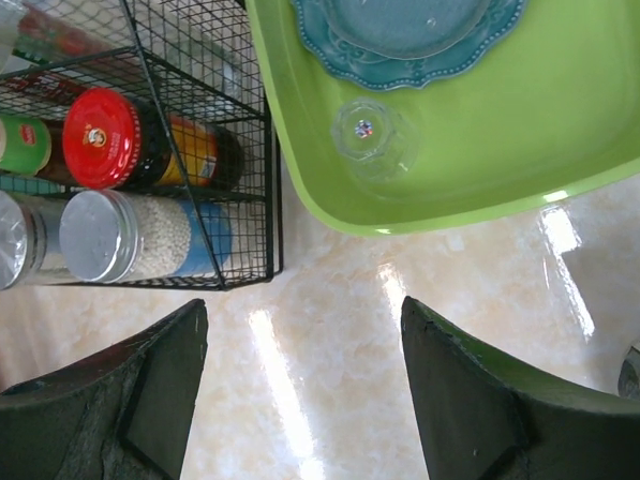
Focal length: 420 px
Q1. Pick the nearer of the spot at pixel <74, 16> and the spot at pixel <175, 475>.
A1. the spot at pixel <175, 475>

Q2. Which one is more distant from the lens: the spot at pixel <585, 385> or the spot at pixel <133, 106>?
A2. the spot at pixel <585, 385>

Q3. Give me the depth of the spot at pixel <132, 234>.
A3. 25.2 centimetres

